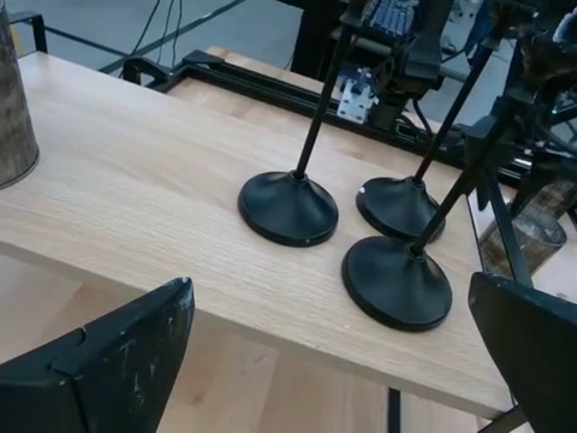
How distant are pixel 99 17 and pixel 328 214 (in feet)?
11.242

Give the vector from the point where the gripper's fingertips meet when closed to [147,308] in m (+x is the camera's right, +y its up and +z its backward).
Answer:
(-0.042, 0.000, 0.025)

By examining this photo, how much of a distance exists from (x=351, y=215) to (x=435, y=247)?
2.48 inches

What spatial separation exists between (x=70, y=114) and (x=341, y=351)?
0.253 m

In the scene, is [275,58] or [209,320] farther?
[275,58]

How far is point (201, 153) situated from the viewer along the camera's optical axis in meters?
0.290

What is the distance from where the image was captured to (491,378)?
0.200m

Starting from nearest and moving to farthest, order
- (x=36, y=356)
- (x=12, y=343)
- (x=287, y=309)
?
(x=36, y=356) < (x=287, y=309) < (x=12, y=343)

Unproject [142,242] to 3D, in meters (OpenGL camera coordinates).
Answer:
(-0.080, -0.014, -0.214)

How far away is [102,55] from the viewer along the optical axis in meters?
2.501

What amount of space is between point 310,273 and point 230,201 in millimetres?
73

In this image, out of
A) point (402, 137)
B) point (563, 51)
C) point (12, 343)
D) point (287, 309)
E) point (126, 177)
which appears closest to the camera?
point (563, 51)

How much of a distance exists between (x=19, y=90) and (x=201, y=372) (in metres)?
0.235

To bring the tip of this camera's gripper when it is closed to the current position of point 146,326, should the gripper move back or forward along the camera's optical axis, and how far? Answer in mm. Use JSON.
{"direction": "back", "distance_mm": 29}

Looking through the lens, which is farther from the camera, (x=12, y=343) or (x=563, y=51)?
(x=12, y=343)

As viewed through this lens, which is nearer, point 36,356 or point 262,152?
point 36,356

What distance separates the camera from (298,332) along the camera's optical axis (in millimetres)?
194

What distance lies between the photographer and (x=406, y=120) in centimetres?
75.3

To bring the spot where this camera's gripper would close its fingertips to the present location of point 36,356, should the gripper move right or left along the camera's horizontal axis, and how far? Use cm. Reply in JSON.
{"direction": "left", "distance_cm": 5.3}

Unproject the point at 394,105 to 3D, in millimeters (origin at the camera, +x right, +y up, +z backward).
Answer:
(187, 195, -682)

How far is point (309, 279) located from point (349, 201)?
8.8 cm

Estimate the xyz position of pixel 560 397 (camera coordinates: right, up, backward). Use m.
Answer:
(0.053, -0.035, -0.074)

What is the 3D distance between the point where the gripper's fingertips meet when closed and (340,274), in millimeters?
124

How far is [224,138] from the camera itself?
31.2 centimetres

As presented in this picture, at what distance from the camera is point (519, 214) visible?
18.30 inches

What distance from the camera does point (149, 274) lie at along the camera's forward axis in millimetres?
199

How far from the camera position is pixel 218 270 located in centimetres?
21.1
